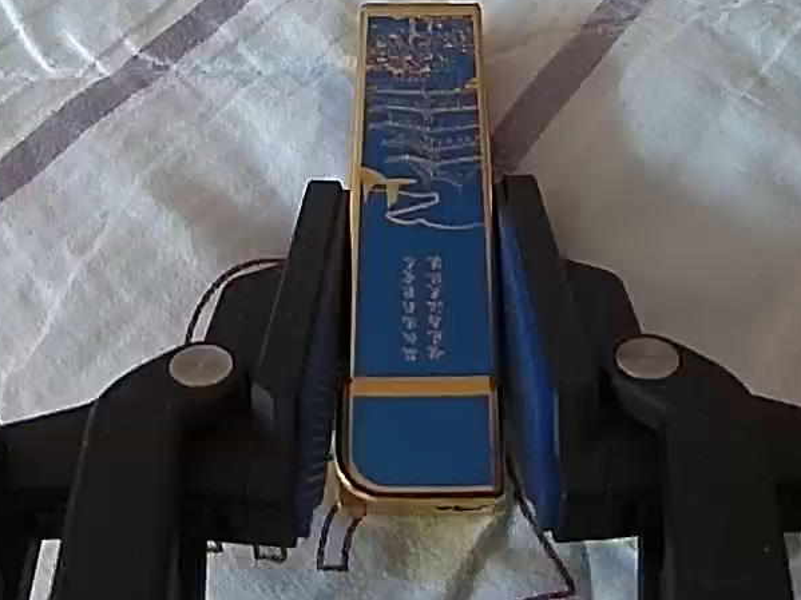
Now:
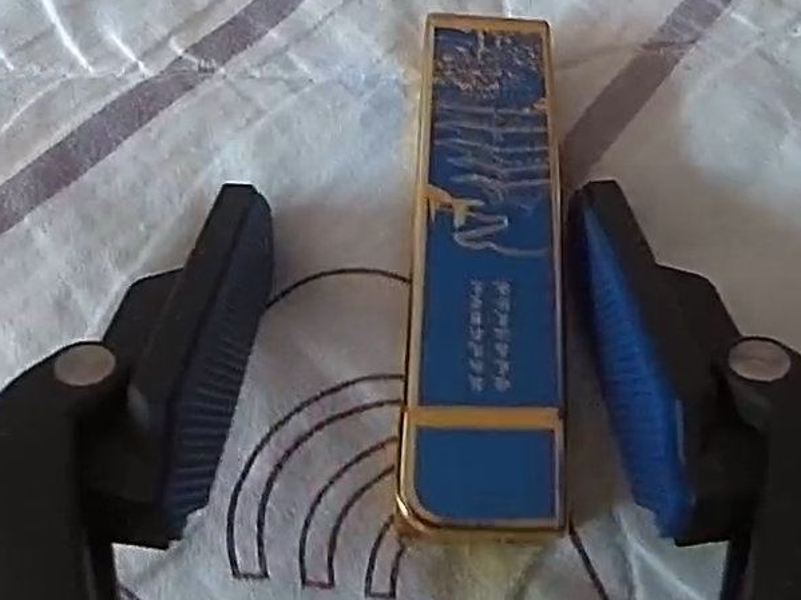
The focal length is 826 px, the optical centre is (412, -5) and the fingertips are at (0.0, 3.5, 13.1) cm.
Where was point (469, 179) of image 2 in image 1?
[401, 159]
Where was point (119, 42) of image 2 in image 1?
[78, 45]
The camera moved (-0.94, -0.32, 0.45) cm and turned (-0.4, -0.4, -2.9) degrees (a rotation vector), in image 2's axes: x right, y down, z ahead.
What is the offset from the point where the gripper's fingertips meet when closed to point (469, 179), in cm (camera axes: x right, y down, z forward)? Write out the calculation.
Same point in image 1: (401, 159)
Lens distortion: small
Without the rotation = (401, 159) rotated by (0.4, 0.4, 2.9) degrees = (399, 152)
Disparity in x = 399 - 469 = -70 px
Pixels from centre = 399 - 412 = -13 px
Depth = (focal length · move right - pixels from centre · move ahead) / disparity = (826 · (-0.94) - (-13) · 0.45) / (-70) = (-776.44 - (-5.85)) / (-70) = -770.59 / (-70) = 11.0 cm
Right of the camera = (x - centre x) · depth / focal length = (469 - 412) · 11.0 / 826 = 0.8 cm
Down from the camera = (y - centre y) · depth / focal length = (179 - (-5)) · 11.0 / 826 = 2.5 cm
Offset = (right, down, depth) - fingertips = (0.8, 2.5, 11.0) - (0.0, 3.5, 13.1) = (0.8, -1.0, -2.1) cm
Is that point where the fingertips would close? maybe
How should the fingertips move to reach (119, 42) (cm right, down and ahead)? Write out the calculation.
Same point in image 1: (78, 45)
Lens distortion: too large to triangulate
Depth ≈ 14.3 cm
Right of the camera ≈ -5.3 cm
Down from the camera ≈ 0.8 cm
Offset = (right, down, depth) - fingertips = (-5.3, 0.8, 14.3) - (0.0, 3.5, 13.1) = (-5.3, -2.7, 1.2) cm
Is that point where the fingertips would close? no
